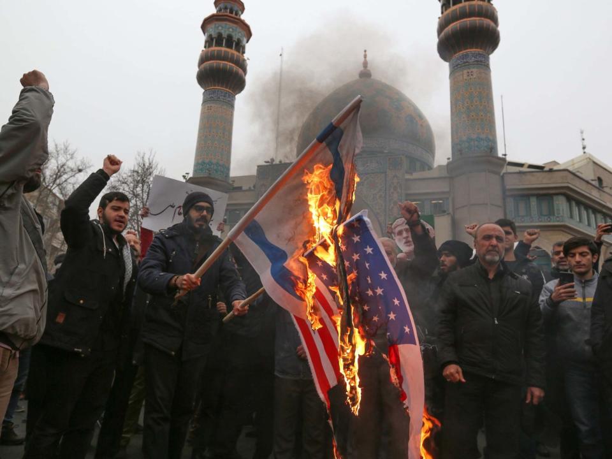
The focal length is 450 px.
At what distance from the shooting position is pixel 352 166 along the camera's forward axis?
264cm

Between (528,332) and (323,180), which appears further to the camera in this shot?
(528,332)

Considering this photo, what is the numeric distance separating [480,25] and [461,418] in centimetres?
1820

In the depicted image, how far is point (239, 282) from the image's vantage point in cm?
354

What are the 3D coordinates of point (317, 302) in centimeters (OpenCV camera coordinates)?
(7, 44, 274)

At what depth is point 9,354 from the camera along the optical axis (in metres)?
2.04

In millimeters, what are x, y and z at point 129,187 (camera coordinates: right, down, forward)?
(-7471, -1790, 19125)

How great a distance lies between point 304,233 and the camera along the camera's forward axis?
2.74 metres

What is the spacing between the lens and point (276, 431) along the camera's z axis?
11.7 ft

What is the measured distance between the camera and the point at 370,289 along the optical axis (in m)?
2.47

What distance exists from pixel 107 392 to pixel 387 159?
57.5ft

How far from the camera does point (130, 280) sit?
11.6 feet

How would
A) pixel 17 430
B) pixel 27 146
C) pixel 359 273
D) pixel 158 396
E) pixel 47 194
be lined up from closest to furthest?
pixel 27 146, pixel 359 273, pixel 158 396, pixel 17 430, pixel 47 194

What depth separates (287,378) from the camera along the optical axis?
370 centimetres

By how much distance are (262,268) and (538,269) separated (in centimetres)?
335

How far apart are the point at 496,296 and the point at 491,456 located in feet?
3.63

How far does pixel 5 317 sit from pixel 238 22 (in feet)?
82.9

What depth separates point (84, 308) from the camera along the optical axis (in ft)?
9.89

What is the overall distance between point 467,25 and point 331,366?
61.1 feet

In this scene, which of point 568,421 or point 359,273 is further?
point 568,421

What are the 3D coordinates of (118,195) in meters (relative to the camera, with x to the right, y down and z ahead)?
(-1.44, -0.26, 3.49)

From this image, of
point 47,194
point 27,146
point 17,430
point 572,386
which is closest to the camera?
point 27,146

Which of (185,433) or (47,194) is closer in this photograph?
(185,433)
